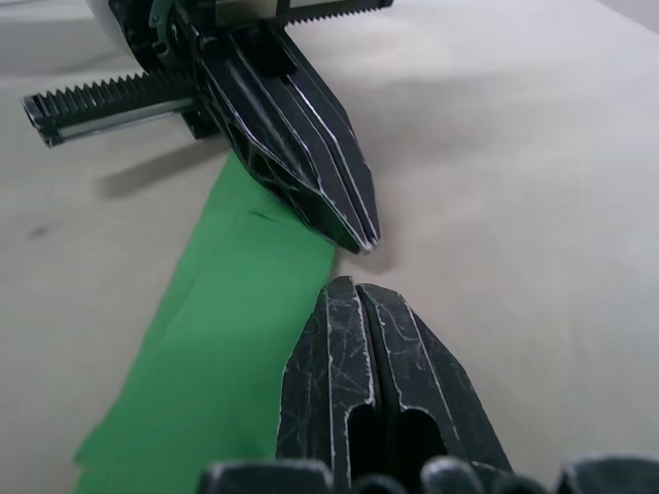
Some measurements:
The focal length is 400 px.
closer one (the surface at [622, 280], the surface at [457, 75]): surface at [622, 280]
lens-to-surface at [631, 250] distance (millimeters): 121
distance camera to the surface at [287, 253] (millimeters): 111
